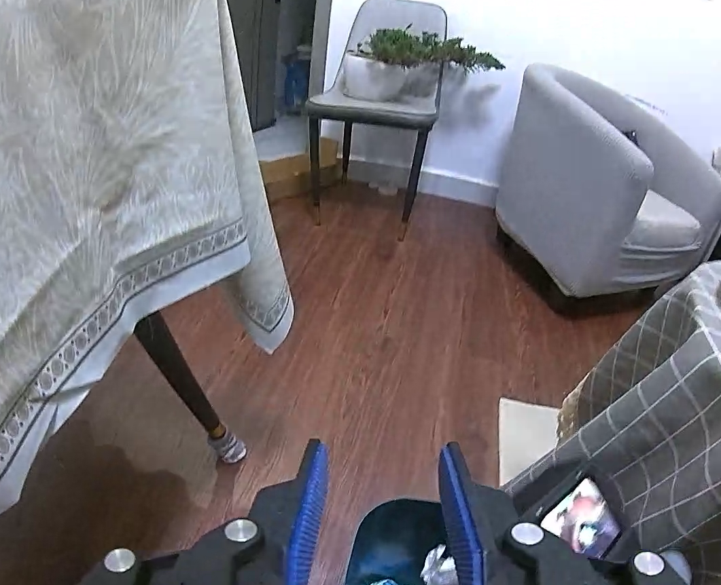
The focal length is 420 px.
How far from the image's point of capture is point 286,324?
0.522m

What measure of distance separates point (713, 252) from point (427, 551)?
5.520ft

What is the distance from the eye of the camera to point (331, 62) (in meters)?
1.569

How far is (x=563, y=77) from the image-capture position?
120.0 centimetres

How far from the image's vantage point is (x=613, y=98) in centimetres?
124.7

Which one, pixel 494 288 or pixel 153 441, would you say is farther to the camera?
pixel 494 288

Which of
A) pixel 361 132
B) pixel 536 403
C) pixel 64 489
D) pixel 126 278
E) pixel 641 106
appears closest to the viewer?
pixel 126 278

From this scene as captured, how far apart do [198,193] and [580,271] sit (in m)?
0.998

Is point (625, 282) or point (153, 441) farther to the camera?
point (625, 282)

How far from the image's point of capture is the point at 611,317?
1.168m

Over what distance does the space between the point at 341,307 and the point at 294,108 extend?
2.331 metres

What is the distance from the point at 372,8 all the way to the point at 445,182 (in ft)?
2.664

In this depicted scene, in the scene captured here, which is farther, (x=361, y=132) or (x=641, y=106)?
(x=361, y=132)

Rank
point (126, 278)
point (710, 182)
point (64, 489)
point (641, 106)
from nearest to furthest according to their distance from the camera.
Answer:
point (126, 278), point (64, 489), point (710, 182), point (641, 106)

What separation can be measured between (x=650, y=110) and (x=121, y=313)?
6.138ft

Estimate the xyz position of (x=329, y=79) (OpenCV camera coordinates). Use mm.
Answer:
(-141, -917, 1618)

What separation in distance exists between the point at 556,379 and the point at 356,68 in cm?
110.8

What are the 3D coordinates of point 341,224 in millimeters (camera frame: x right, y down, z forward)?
(-68, -241, 1474)

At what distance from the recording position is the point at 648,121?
1.211 metres

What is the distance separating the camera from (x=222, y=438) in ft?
2.170

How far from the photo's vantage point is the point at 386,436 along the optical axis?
0.775 m

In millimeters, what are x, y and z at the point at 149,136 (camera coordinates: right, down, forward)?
(-163, -125, 279)

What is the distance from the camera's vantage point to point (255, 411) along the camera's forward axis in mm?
799
